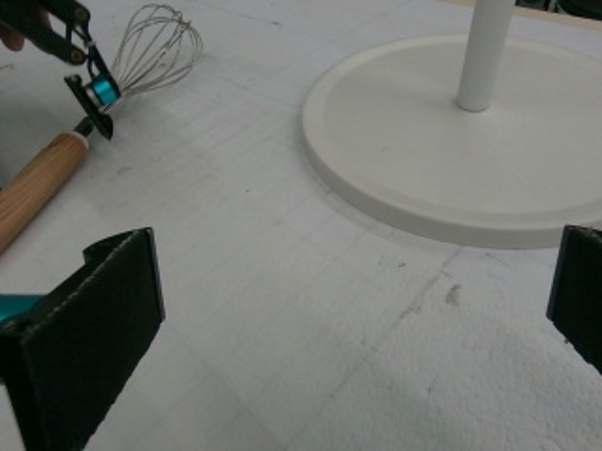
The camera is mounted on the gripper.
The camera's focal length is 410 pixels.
The range from the camera to the whisk near (138, 47) is 15.0 inches.
Looking through the camera, the surface at (380, 226) is about 7.6 inches away.
Relative to the camera, the surface at (247, 369) sits at a depth of 5.9 inches.
Looking at the surface at (484, 418) and the surface at (333, 143), the one further back is the surface at (333, 143).
